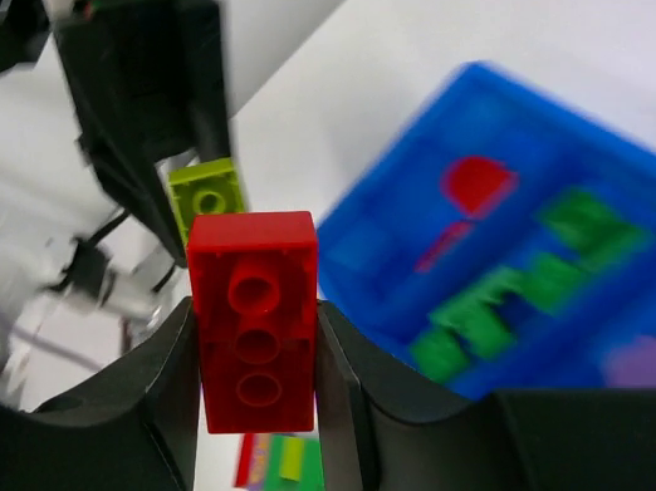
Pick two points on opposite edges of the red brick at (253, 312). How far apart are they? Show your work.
Physical size ≈ 6.3 cm
Opposite edges: (251, 212), (257, 432)
Size in pixels = √((257 − 251)² + (432 − 212)²) = 220 px
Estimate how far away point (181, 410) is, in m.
0.098
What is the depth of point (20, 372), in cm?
105.5
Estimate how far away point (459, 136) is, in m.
0.381
